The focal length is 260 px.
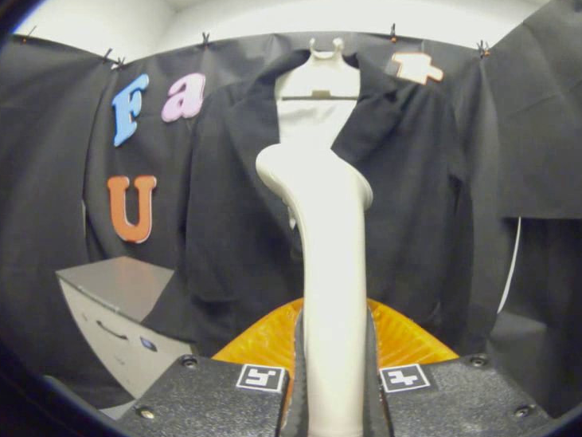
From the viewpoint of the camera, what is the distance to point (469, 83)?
2.169ft

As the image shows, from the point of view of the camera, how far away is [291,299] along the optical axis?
1.023ft

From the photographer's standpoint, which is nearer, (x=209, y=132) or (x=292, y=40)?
(x=209, y=132)

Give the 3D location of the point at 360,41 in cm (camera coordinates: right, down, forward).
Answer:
(22.9, -77.9, 72.9)

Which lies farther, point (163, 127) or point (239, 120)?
point (163, 127)

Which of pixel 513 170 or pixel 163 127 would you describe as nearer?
pixel 513 170

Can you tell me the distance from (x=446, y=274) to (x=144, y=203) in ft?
3.234

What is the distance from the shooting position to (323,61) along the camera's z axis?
1.123ft

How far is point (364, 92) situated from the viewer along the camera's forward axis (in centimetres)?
30.8

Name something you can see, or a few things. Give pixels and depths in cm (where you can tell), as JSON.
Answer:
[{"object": "white cord", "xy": [512, 265]}, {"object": "black jacket", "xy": [236, 226], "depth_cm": 32.9}, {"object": "white garment steamer", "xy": [332, 257], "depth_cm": 11.2}, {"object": "white hanger", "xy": [322, 70]}]

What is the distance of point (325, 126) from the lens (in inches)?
12.70

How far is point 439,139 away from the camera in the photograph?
0.288m

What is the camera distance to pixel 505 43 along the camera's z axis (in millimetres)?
419

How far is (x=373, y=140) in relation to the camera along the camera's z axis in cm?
28.8

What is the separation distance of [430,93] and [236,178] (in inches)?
12.52

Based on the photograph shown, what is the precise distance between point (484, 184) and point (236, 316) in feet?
2.734

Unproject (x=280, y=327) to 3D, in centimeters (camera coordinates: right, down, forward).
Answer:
(-0.7, 5.7, 10.8)

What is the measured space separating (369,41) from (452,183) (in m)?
0.855
